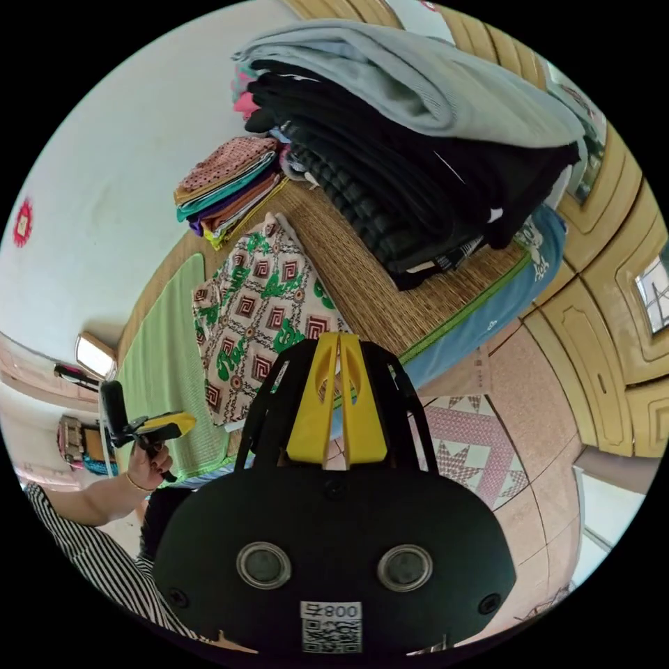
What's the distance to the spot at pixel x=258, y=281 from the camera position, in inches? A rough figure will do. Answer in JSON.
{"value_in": 16}
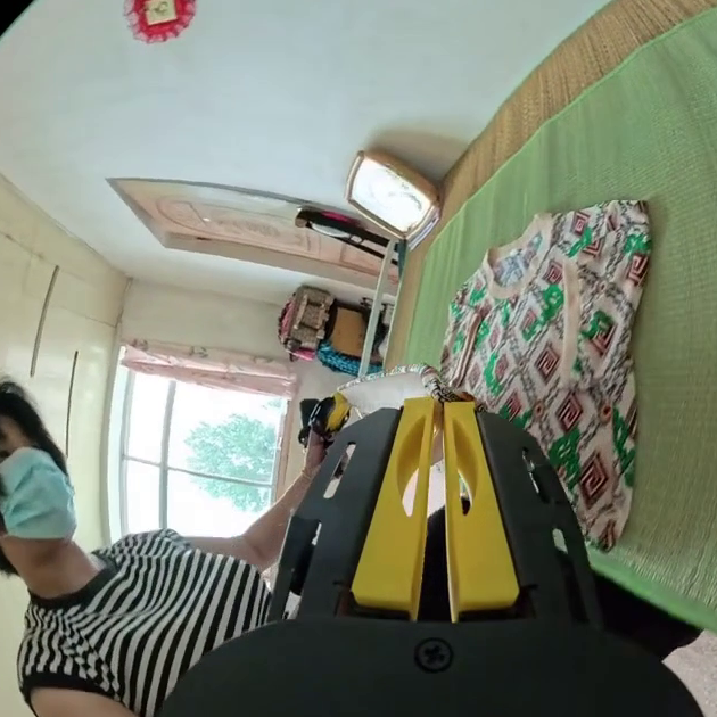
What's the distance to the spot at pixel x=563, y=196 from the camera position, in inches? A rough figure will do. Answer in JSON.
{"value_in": 18}
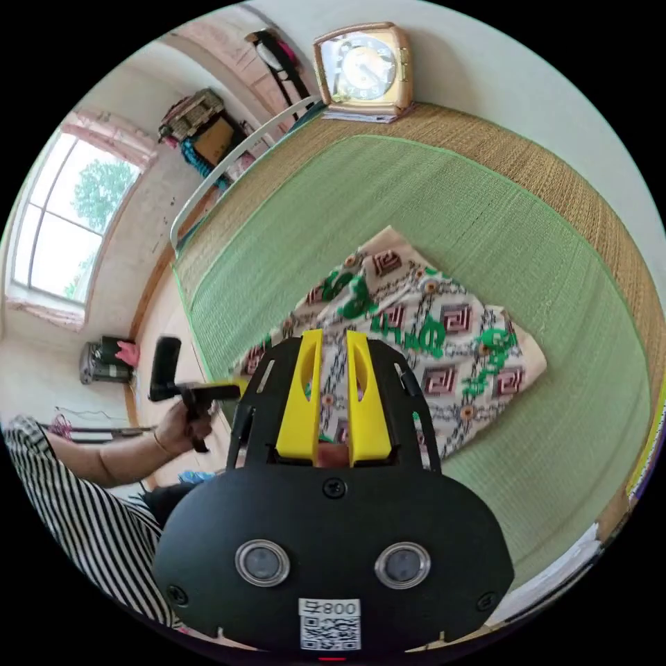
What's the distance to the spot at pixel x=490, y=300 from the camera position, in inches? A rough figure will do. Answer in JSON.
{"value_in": 8}
